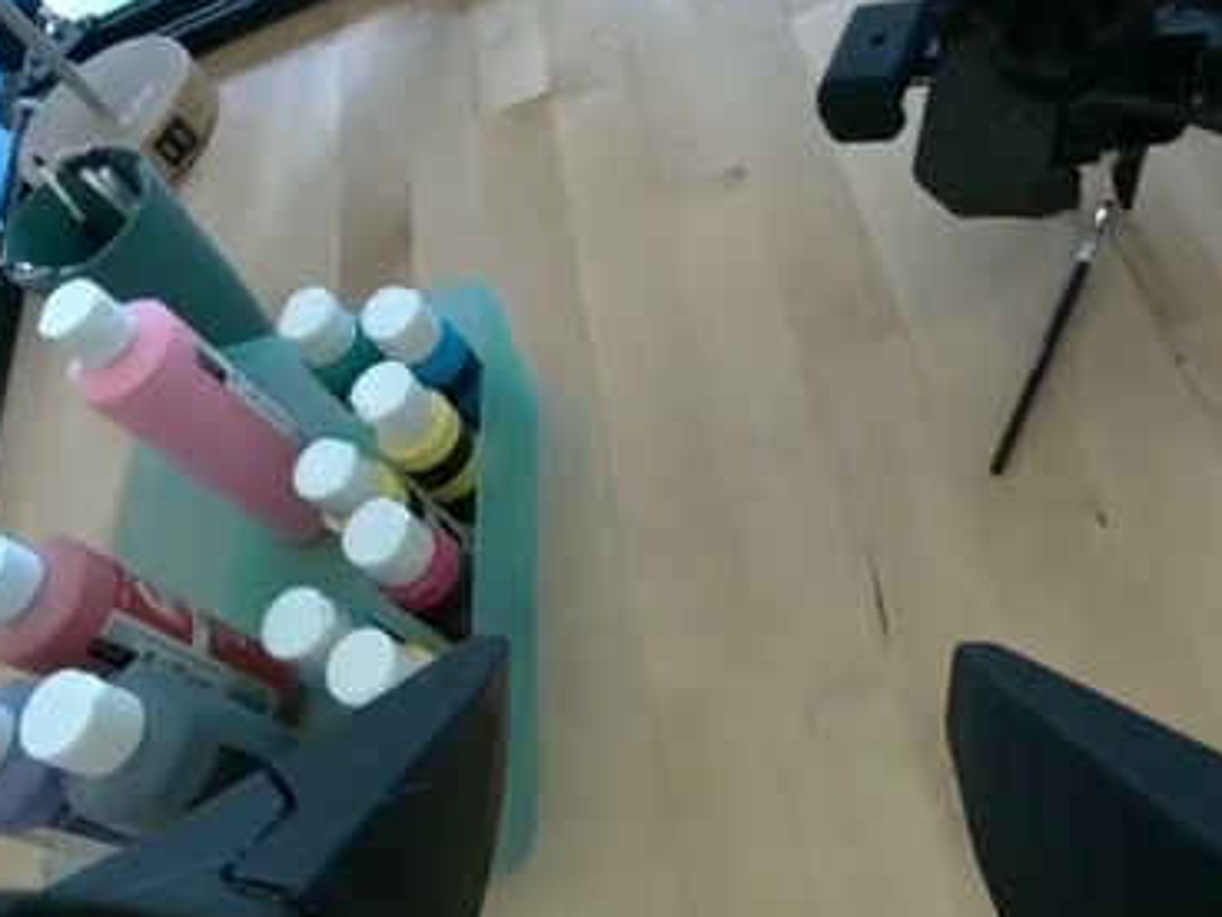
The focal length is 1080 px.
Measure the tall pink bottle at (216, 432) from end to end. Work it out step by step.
True size ≈ 15.5 cm
Edges: (53, 293), (321, 522)
Size in the image = √((321 − 53)² + (522 − 293)²) = 353 px
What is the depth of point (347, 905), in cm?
6.3
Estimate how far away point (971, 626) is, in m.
0.403
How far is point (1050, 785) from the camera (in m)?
0.084
